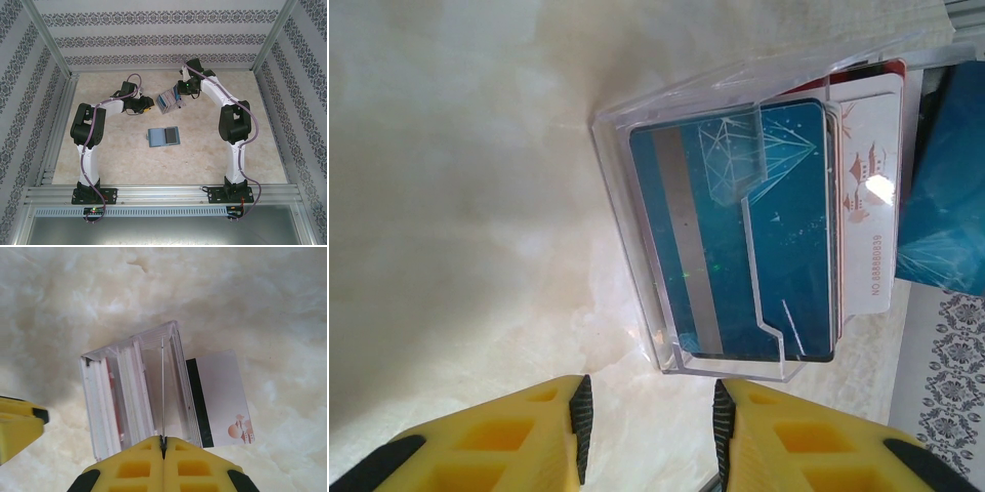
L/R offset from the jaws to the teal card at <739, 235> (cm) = 2.6 right
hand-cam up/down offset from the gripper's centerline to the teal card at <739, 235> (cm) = 2.1 up
